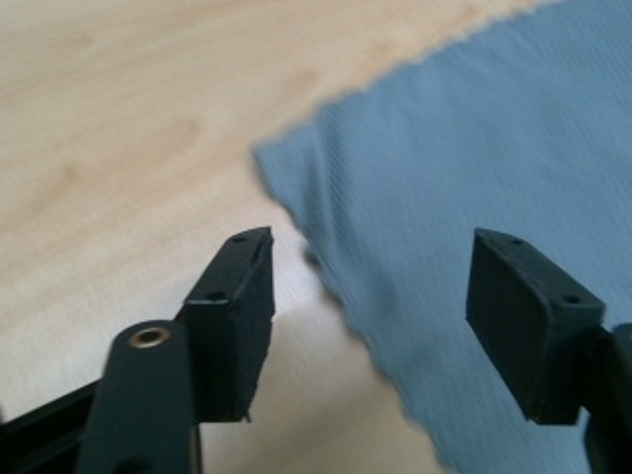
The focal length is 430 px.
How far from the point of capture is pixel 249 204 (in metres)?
0.14

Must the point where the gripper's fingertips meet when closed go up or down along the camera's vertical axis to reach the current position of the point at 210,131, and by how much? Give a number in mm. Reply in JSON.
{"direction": "up", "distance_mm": 44}

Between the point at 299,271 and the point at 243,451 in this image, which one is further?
the point at 299,271

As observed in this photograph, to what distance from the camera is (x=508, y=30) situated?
0.18 m

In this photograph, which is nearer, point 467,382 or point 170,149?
point 467,382

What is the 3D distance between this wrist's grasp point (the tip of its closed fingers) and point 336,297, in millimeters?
17

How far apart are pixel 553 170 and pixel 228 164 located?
0.11 meters

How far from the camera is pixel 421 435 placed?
0.10m

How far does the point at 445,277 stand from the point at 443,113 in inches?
2.62

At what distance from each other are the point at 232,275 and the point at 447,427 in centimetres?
6.9

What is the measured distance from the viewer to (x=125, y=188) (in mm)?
138

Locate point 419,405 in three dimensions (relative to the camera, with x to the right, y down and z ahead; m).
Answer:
(0.027, 0.043, 0.108)

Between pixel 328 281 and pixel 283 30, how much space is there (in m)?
0.11

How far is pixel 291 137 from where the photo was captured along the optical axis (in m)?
0.15

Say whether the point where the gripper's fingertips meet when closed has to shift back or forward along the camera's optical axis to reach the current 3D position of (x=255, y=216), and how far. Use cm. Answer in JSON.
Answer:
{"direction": "forward", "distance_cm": 2.2}

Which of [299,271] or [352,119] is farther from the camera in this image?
[352,119]

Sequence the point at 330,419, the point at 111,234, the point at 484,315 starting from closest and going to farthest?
the point at 484,315 < the point at 330,419 < the point at 111,234

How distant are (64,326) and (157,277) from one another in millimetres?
27

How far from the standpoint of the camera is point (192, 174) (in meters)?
0.14

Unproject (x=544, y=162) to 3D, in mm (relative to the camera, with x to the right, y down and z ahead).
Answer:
(80, -26, 147)

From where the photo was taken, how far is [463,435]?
0.345 ft

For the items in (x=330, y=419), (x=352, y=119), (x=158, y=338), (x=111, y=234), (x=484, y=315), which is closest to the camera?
(x=158, y=338)

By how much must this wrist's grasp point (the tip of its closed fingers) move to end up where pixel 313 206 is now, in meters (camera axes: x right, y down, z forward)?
(-0.015, -0.016, 0.024)

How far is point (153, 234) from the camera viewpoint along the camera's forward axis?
0.428 feet

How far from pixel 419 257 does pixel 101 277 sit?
0.09 m

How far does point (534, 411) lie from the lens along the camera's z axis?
0.07 metres

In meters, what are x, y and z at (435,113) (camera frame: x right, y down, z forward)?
(0.044, -0.046, 0.157)
